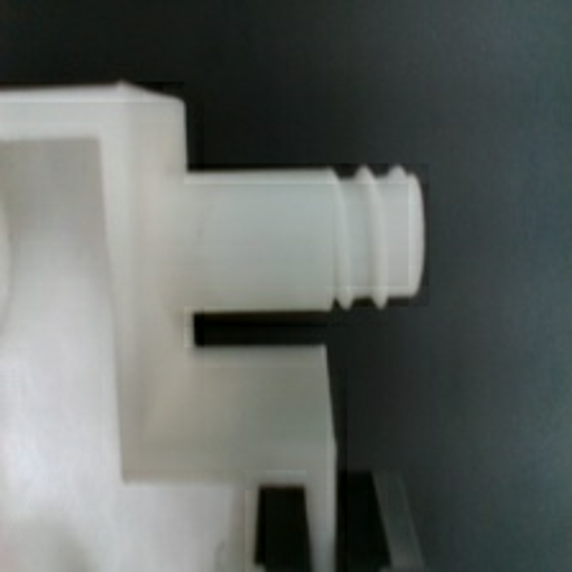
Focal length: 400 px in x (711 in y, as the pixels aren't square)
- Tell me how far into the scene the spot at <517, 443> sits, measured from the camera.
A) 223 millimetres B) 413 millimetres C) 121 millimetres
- C)
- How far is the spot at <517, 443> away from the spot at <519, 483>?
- 8 millimetres
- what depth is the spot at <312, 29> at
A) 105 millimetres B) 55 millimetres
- A)
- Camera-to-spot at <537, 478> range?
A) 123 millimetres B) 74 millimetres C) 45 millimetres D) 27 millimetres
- A)
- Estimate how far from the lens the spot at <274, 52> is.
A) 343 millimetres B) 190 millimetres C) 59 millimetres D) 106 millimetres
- D)
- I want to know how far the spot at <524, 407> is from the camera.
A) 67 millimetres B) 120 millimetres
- B)
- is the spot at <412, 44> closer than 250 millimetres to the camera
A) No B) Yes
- B)
